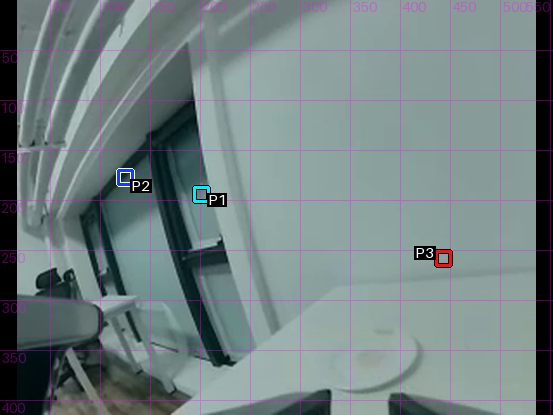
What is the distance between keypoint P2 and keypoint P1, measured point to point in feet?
4.0 feet.
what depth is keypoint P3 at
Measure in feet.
1.8 feet.
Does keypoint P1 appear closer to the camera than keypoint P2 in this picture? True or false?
True.
